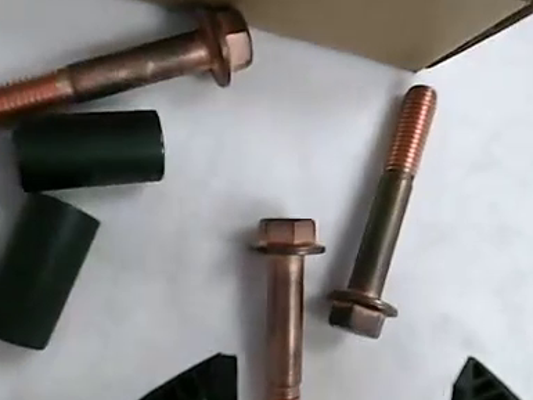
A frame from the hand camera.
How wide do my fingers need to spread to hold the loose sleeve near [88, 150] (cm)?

1.8 cm.

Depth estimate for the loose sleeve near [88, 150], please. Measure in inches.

6.1 in.

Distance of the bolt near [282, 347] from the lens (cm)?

17.6 cm.

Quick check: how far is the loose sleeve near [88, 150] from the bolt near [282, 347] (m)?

0.074 m.

